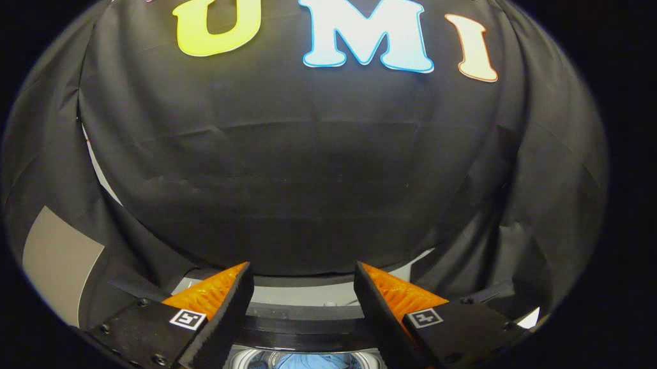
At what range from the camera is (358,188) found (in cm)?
72.6

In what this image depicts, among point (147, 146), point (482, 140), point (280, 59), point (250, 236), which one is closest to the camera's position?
point (280, 59)

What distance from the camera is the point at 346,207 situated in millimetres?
770

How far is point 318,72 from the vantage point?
500mm

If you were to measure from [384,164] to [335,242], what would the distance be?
44.1cm

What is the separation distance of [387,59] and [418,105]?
0.18 m

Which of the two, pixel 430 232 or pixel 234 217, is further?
pixel 430 232

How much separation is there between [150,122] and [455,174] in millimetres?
1158

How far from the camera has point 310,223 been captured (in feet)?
2.64

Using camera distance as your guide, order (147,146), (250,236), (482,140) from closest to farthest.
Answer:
1. (147,146)
2. (482,140)
3. (250,236)

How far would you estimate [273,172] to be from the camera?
674 millimetres

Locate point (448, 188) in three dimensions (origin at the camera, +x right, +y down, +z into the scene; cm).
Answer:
(49.4, 1.6, 75.8)

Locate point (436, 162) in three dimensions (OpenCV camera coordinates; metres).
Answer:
(0.389, -0.089, 0.678)

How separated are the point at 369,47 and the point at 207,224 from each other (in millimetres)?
948

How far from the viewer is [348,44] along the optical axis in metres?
0.45

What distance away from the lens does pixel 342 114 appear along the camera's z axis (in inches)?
22.58

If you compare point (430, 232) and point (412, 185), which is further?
point (430, 232)

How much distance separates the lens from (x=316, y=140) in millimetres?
620

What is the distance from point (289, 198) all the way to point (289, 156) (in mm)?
184

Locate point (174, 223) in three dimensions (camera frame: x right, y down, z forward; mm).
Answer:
(-684, 204, 733)

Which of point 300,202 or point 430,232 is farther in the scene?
point 430,232

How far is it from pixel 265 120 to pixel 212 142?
201mm

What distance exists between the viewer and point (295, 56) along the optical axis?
46.8 cm
